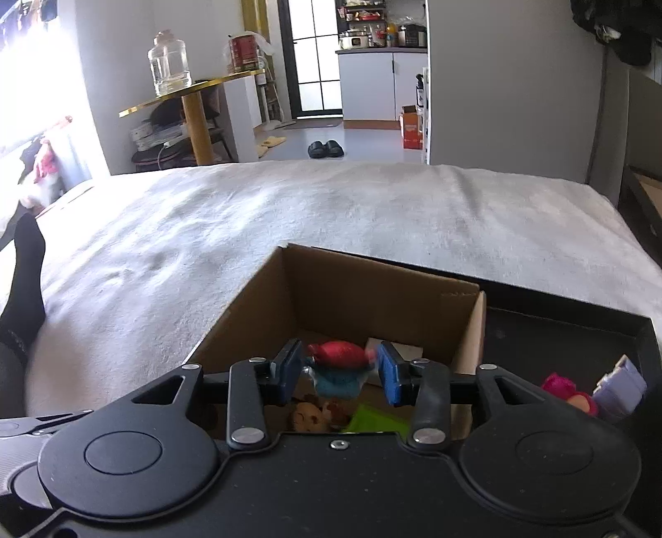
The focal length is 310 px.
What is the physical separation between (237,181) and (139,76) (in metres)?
1.353

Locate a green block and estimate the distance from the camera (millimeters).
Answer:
(374, 418), 165 millimeters

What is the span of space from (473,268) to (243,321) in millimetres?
274

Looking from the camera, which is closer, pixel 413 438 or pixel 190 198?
pixel 413 438

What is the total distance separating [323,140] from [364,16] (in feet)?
4.337

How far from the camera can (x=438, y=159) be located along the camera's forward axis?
1.408 m

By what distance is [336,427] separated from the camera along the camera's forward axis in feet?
0.611

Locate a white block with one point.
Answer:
[397,348]

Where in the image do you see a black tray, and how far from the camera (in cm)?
(579, 330), 24.0 cm

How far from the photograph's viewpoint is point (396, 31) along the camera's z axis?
2.044 metres

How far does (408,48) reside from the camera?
191.2 centimetres

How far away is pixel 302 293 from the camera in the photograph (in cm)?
24.2

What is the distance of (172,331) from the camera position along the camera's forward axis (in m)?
0.291

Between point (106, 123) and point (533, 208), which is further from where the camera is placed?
point (106, 123)

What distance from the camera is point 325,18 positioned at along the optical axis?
7.278 ft

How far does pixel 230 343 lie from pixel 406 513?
165 mm

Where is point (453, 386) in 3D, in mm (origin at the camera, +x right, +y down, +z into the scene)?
(34, 34, 84)

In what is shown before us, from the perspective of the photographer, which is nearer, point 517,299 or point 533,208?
point 517,299

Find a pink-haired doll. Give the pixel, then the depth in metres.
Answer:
[566,392], 0.177 metres

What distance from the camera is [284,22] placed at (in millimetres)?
2285

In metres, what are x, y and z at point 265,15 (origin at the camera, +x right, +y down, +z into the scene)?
(-0.748, -2.591, 2.231)
